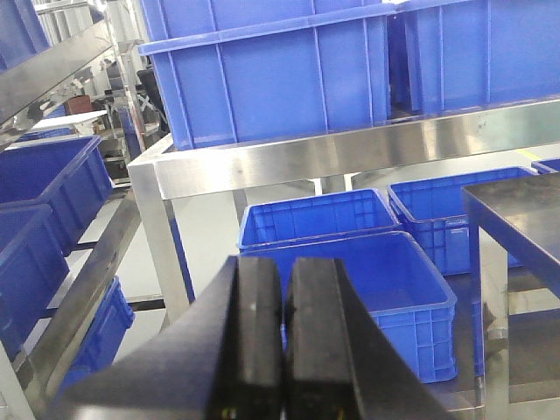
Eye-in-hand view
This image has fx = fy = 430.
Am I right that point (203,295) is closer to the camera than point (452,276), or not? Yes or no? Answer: Yes.
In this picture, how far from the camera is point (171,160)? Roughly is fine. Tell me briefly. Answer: Depth: 58 centimetres.
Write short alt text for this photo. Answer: A dark gripper points toward plastic bins on and around metal shelving.
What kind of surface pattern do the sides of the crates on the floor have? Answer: A ribbed, grid-like pattern
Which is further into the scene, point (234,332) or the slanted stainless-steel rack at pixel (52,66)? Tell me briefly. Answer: The slanted stainless-steel rack at pixel (52,66), I'd say.
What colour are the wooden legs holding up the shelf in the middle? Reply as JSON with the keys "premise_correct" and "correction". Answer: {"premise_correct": false, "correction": "The legs are metal, not wooden, and they are silver-grey."}
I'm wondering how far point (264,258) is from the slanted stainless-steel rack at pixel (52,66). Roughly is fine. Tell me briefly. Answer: Approximately 89 centimetres.
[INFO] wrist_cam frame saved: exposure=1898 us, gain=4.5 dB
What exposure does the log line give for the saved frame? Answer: The log line gives an exposure of 1898 us.
